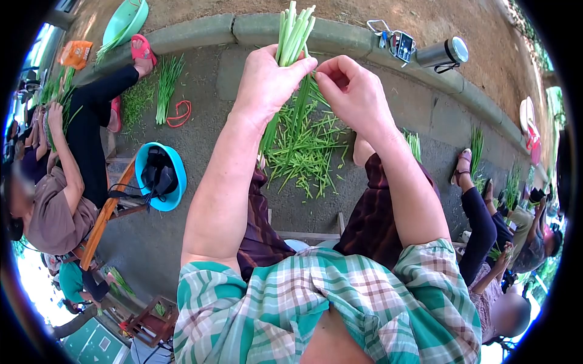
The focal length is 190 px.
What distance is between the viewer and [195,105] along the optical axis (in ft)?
2.345

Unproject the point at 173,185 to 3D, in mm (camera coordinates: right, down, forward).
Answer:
(-546, 60, 762)

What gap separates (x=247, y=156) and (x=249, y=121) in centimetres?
4.5

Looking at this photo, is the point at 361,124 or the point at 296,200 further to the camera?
the point at 296,200

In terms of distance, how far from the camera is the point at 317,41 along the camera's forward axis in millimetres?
535

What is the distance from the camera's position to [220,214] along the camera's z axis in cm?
22.0

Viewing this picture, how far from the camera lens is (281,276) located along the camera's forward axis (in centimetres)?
24.6

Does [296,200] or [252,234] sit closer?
[252,234]

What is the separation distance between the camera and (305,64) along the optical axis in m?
0.216

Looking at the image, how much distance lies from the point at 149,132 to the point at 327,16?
0.986m

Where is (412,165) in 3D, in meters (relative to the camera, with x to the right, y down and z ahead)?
(0.162, -0.009, 0.205)

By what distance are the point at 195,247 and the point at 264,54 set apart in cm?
26.4

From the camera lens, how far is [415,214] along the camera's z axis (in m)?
0.220

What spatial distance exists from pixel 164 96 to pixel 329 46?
753mm

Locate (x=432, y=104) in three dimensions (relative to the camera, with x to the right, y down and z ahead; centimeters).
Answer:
(70.3, -33.8, 66.5)

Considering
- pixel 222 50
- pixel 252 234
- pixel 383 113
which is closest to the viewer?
pixel 383 113

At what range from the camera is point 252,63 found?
0.613 feet

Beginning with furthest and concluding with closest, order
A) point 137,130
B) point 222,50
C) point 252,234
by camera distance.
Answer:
point 137,130 → point 222,50 → point 252,234

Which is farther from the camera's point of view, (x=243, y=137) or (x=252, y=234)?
(x=252, y=234)

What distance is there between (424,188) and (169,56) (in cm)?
106.7

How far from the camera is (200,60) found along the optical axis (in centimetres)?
65.7

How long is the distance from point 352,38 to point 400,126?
43.4 cm

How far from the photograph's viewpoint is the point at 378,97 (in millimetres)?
194
